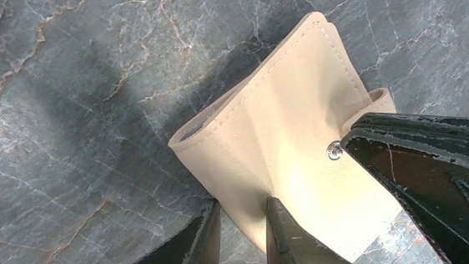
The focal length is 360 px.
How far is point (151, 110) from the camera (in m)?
0.13
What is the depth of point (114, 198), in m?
0.13
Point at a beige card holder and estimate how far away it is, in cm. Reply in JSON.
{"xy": [251, 145], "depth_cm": 13.0}
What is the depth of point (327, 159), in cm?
15.1
